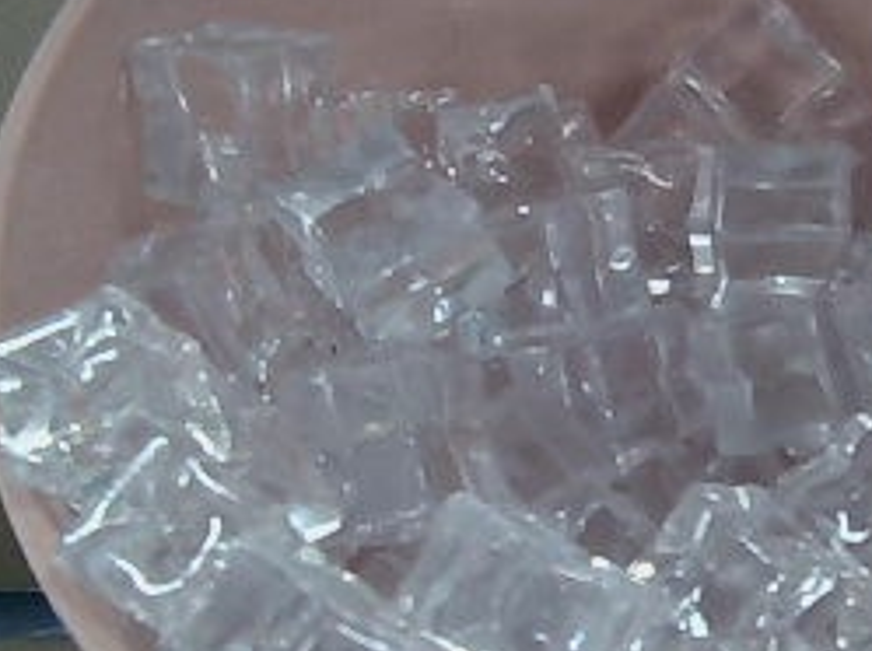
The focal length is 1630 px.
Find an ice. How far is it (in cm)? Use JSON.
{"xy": [229, 89], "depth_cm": 23.5}
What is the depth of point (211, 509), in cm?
19.0
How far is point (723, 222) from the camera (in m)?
0.25
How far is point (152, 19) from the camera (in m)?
0.23
